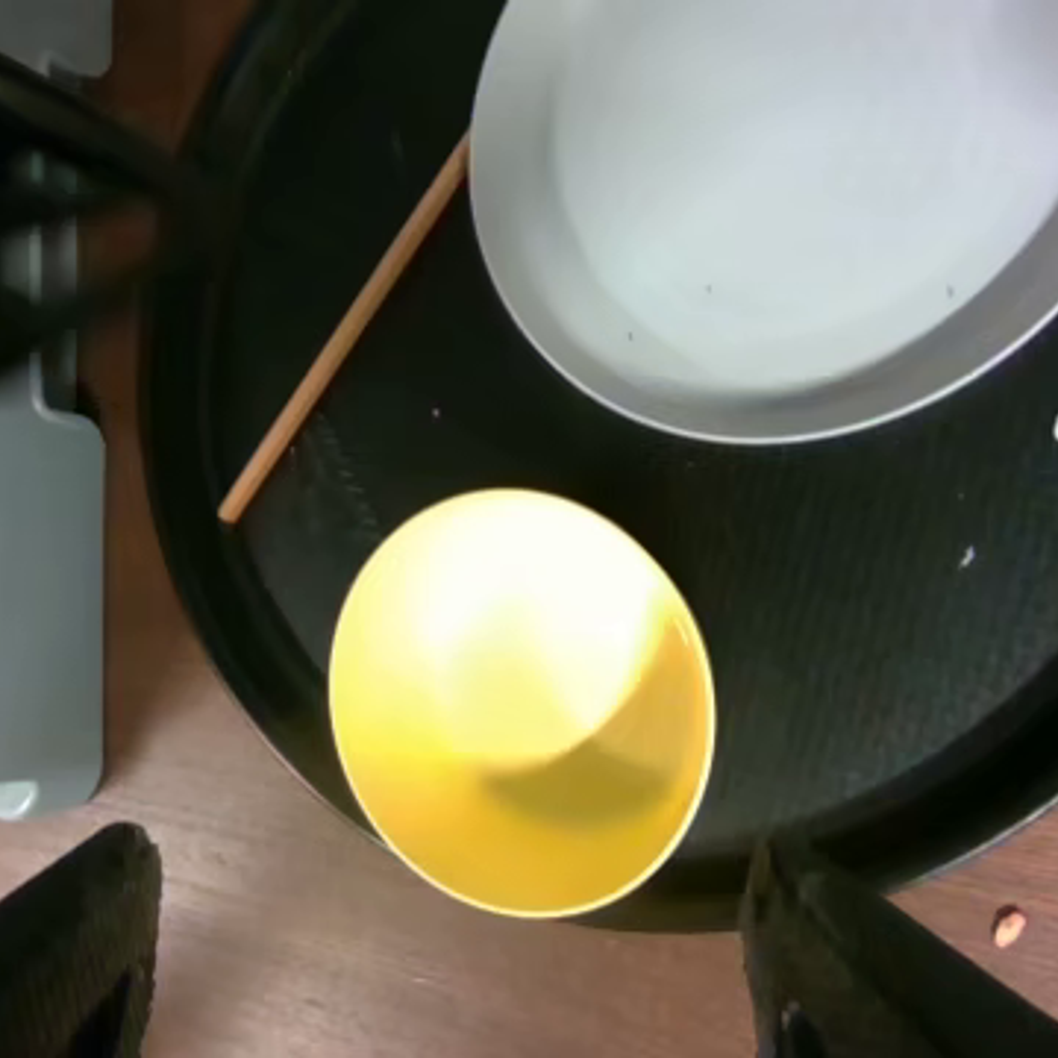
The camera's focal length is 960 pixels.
Would the gripper, opening to 20 centimetres, be wide enough for the yellow bowl near <521, 677>?
yes
right or left: where does the round black tray near <965, 577> have to go to get to the yellow bowl near <521, 677>?
left
